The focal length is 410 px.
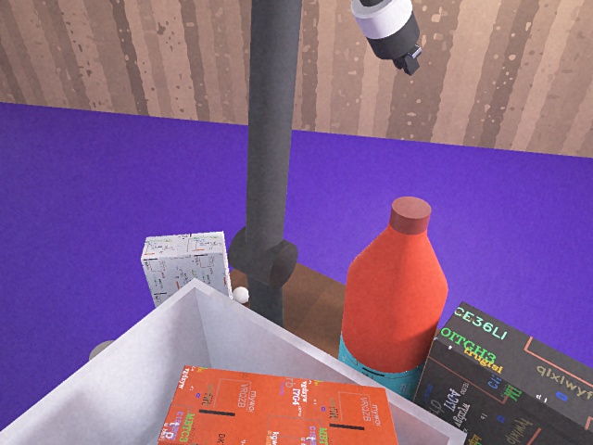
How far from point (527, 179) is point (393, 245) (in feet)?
7.859

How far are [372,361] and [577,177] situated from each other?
256.0cm

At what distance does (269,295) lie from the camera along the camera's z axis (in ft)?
1.509

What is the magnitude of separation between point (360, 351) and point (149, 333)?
0.686 ft

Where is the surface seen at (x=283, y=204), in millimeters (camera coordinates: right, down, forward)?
(-13, -18, 407)

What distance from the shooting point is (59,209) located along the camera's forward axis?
2112 mm

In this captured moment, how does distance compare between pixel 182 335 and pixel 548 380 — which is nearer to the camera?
pixel 548 380

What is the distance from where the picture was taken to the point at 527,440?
310 mm

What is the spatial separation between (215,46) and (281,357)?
2.649m

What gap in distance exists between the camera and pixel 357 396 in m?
0.316

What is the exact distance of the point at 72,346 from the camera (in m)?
1.440

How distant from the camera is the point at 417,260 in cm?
32.2

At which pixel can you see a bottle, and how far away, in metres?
[394,301], 0.328 metres

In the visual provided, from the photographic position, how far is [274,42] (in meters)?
0.324

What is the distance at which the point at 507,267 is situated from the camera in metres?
1.760

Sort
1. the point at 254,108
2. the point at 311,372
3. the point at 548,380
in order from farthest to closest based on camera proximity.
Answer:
the point at 311,372, the point at 254,108, the point at 548,380

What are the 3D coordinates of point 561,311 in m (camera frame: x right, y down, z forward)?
(1.020, 0.343, 1.562)

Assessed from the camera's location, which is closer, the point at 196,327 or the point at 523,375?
the point at 523,375
